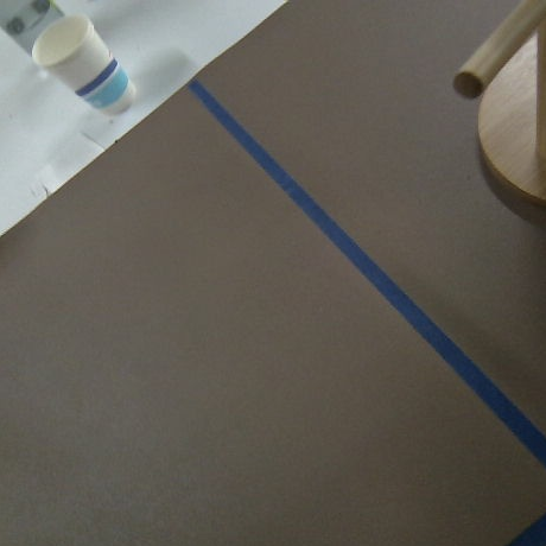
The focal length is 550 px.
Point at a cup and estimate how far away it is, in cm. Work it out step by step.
Position in the image: (69, 48)
Edge pixels: (70, 88), (105, 44)
Span in the image = sqrt((105 - 70)**2 + (88 - 44)**2) = 56 px
Actual span ~ 5.7 cm
Depth = focal length * actual span / span in the image = 550 * 5.7 / 56 = 56.0 cm
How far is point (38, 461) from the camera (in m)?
0.34
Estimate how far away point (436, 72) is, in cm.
36.4
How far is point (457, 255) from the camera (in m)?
0.31
